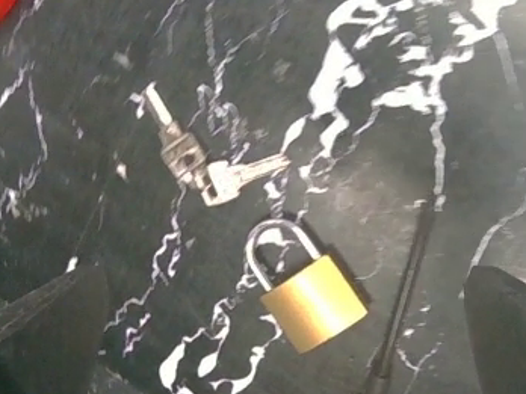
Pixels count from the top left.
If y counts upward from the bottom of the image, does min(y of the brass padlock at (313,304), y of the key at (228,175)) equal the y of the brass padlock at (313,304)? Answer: yes
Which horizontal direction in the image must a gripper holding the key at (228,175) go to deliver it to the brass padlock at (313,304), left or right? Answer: right
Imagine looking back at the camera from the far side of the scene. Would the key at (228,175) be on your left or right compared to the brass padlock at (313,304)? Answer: right
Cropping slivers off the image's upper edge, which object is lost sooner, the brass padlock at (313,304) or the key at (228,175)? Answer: the key
